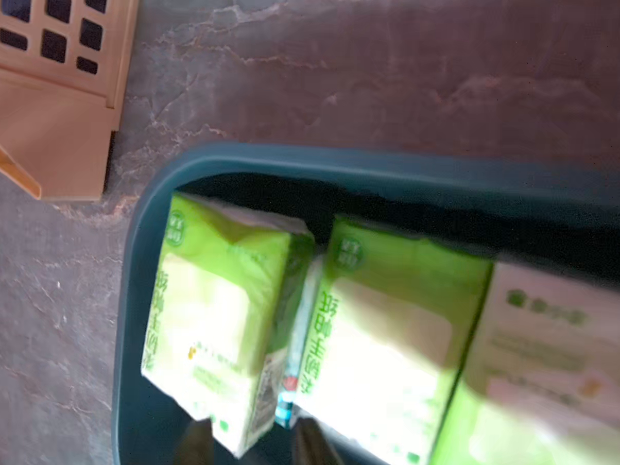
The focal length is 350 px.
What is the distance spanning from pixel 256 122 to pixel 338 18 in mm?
56

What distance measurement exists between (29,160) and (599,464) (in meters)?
0.270

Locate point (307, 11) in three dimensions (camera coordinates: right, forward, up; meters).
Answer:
(-0.003, 0.165, 0.095)

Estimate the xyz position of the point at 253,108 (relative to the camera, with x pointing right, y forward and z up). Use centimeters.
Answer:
(-3.0, 17.9, 6.0)

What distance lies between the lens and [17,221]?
0.309m

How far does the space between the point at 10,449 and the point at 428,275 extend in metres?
0.498

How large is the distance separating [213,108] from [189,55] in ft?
0.119

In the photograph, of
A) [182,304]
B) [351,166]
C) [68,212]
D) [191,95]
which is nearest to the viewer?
[351,166]

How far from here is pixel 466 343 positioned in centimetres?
11.2

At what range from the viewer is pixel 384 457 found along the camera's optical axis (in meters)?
0.123

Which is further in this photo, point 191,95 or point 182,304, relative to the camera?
point 191,95

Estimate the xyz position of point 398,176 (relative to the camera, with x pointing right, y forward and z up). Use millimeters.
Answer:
(19, 85, 12)

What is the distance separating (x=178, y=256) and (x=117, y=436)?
0.085 m

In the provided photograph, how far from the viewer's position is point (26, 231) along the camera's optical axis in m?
0.301

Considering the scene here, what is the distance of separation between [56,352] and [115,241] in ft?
0.471

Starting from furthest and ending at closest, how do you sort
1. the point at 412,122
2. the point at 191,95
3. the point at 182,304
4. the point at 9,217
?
the point at 9,217
the point at 191,95
the point at 412,122
the point at 182,304

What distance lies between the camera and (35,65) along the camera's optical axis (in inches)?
6.83

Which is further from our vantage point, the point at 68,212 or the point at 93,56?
the point at 68,212

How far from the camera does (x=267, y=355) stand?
4.43 inches

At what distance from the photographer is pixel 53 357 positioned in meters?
0.287

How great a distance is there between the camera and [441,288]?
11.4cm

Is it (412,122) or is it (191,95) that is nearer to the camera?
(412,122)

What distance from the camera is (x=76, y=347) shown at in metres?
0.267
